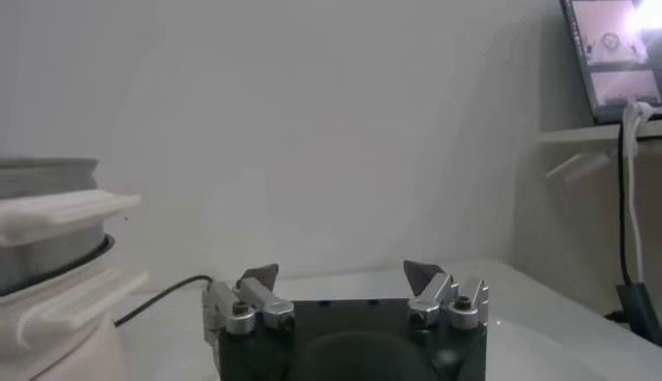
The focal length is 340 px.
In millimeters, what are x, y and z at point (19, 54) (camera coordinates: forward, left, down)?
(507, 469, -208)

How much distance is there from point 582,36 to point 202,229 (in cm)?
72.4

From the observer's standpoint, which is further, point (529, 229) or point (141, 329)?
point (529, 229)

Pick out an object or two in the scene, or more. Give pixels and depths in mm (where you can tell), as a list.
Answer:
- cord (167, 292)
- steamer (47, 222): 179 mm

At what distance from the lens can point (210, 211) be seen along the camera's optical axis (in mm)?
582

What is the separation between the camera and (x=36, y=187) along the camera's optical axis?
0.692 feet

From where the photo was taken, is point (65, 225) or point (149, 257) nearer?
point (65, 225)

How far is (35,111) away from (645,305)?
90.2 cm

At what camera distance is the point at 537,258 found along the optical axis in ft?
2.27

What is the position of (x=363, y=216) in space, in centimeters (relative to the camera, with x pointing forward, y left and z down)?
(62.3, -5.2, 4.1)

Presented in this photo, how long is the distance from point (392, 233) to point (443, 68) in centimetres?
31.0

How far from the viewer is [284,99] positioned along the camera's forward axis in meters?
0.57

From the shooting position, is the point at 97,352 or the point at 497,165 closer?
the point at 97,352

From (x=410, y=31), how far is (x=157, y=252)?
22.66 inches

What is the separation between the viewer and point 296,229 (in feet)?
1.99

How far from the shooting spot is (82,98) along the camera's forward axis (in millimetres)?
528

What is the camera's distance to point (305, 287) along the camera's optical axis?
558 millimetres

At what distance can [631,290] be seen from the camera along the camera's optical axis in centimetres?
44.4
